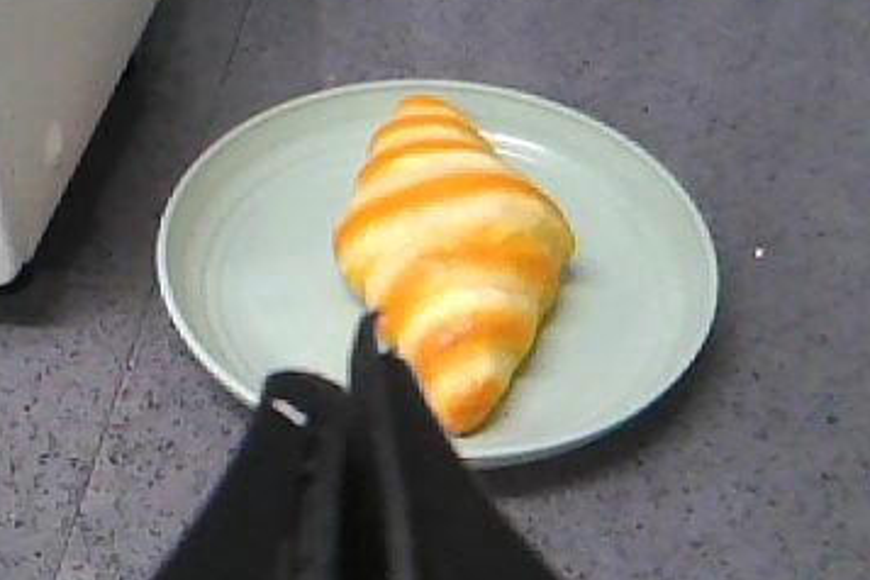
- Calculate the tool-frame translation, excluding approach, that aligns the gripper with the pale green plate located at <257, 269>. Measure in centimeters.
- 2.5 cm to the left, 13.1 cm down
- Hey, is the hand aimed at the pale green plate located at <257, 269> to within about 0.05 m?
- no
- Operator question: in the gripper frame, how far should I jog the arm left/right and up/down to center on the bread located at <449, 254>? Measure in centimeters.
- 4.1 cm to the right, 10.4 cm down
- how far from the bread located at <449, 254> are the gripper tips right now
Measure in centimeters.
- roughly 27.6 cm
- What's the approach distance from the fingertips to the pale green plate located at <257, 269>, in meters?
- roughly 0.297 m
